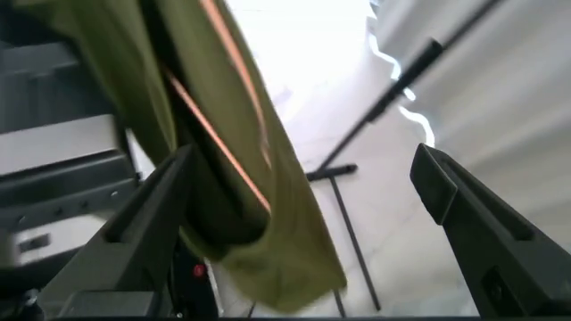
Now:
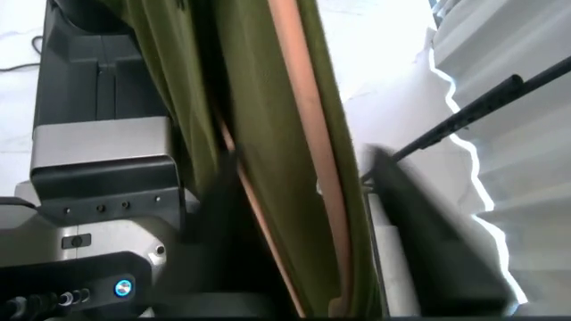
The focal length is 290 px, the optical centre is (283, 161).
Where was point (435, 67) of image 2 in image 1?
[379, 50]
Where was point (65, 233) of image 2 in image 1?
[22, 237]
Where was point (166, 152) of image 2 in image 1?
[114, 147]
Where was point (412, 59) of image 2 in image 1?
[356, 46]
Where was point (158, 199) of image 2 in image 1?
[115, 193]
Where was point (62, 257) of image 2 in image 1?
[22, 259]
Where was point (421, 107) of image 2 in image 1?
[371, 89]
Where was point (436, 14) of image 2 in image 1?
[374, 4]
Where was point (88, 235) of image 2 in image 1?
[48, 235]
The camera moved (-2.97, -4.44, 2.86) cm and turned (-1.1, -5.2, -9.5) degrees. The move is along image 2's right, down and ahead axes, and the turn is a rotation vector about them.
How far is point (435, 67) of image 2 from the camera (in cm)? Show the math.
Match in image 1: (379, 50)
Lens distortion: small
Without the rotation = (379, 50) rotated by (1.1, 5.2, 9.5) degrees = (428, 60)
Parallax in x = 428 - 435 = -7 px, too small to triangulate
Depth: about 152.5 cm
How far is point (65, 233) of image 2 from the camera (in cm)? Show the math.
Match in image 1: (22, 237)
Lens distortion: small
Without the rotation = (22, 237) rotated by (1.1, 5.2, 9.5) degrees = (59, 187)
Parallax in y = 187 - 233 = -46 px
Pixels from centre = 187 - 161 = 26 px
Depth = (focal length * move down - pixels from centre * move ahead) / parallax = (290 * (-4.44) - 26 * 2.86) / (-46) = (-1287.6 - 74.36) / (-46) = -1361.96 / (-46) = 29.6 cm
